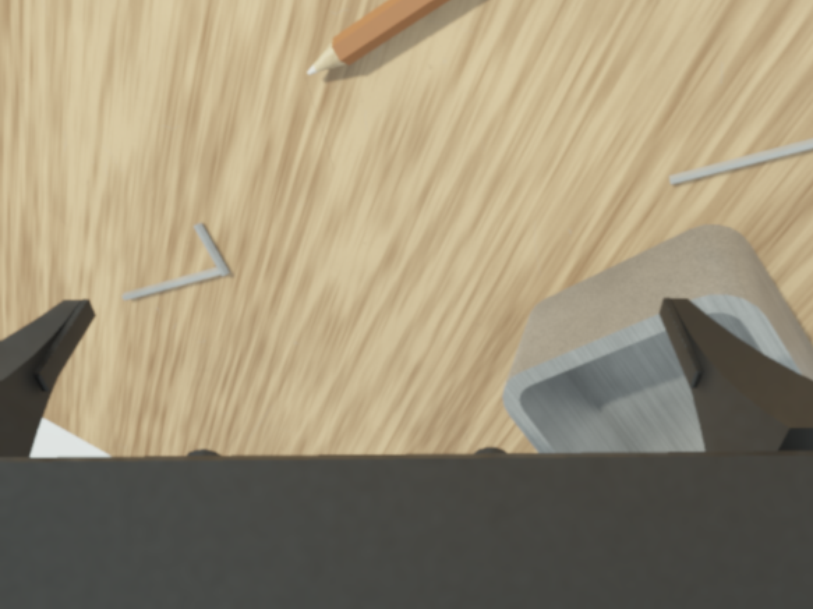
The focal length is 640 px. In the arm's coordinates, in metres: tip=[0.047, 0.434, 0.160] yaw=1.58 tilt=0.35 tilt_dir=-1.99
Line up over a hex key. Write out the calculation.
Hex key: pixel (783, 151)
Where the gripper would land: (512, 125)
Error right in the image: about 0.087 m
Error up in the image: about 0.001 m
Image right, in the arm's axes = (cos(yaw), sin(yaw)) = (cos(1.58), sin(1.58)) = (-0.009, 1.000)
Image up, in the arm's axes = (-sin(yaw), cos(yaw)) = (-1.000, -0.009)
Move = error right * image right + error up * image up = 0.087 * (-0.009, 1.000) + 0.001 * (-1.000, -0.009) = (-0.002, 0.087) m
Goal = tip + move = (0.047, 0.434) + (-0.002, 0.087) = (0.045, 0.521) m
Distance to move = sqrt((-0.002)^2 + 0.087^2) = 0.087 m
Lined up before moving (within 0.02 m)? 0.087 >= 0.02, so no
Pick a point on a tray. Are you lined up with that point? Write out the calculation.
Tray: pixel (647, 371)
Where the gripper would land: (512, 125)
Error right in the image: about 0.061 m
Error up in the image: about -0.093 m
Image right, in the arm's axes = (cos(yaw), sin(yaw)) = (cos(1.58), sin(1.58)) = (-0.009, 1.000)
Image up, in the arm's axes = (-sin(yaw), cos(yaw)) = (-1.000, -0.009)
Move = error right * image right + error up * image up = 0.061 * (-0.009, 1.000) + (-0.093) * (-1.000, -0.009) = (0.092, 0.062) m
Goal = tip + move = (0.047, 0.434) + (0.092, 0.062) = (0.139, 0.496) m
Distance to move = sqrt(0.092^2 + 0.062^2) = 0.111 m
Lined up (within 0.02 m)? 0.111 >= 0.02, so no
